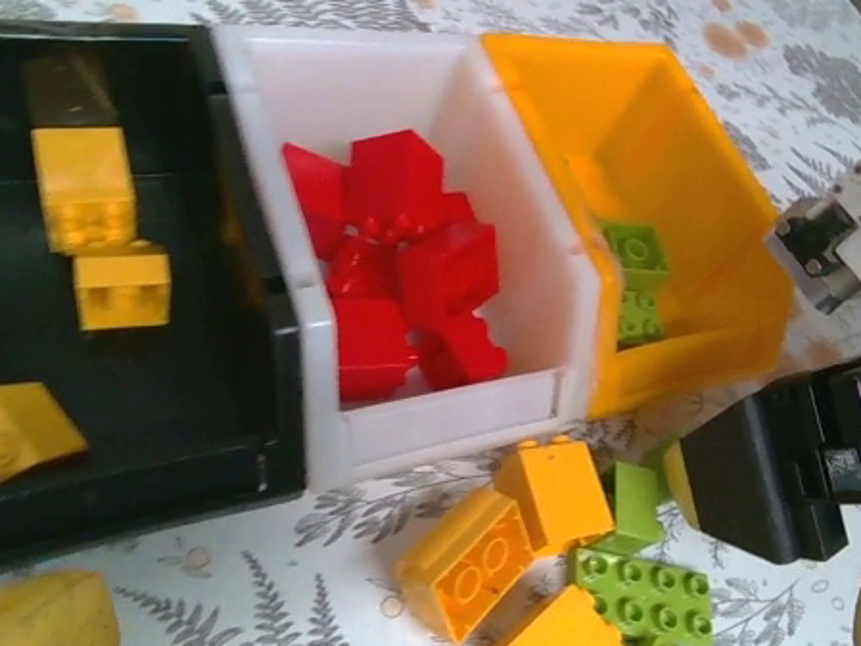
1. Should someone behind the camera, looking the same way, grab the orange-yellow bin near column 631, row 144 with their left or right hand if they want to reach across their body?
left
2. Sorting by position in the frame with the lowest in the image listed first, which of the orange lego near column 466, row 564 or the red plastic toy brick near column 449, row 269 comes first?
the orange lego
